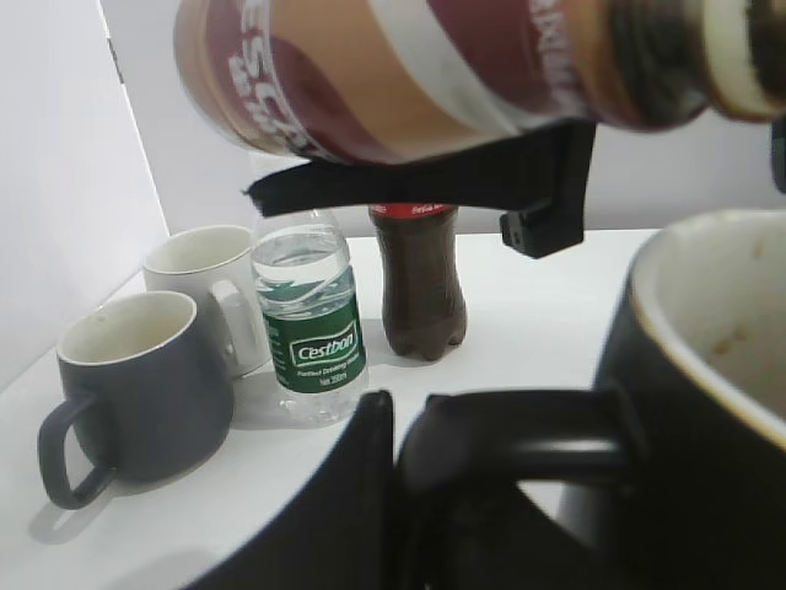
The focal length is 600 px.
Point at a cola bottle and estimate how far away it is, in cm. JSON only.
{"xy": [416, 278], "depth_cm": 40.9}
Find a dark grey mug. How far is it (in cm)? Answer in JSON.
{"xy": [129, 393], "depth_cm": 32.7}
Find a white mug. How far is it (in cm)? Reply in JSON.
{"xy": [204, 283], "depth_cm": 40.9}
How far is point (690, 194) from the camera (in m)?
0.597
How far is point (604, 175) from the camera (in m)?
0.603
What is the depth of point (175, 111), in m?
0.636
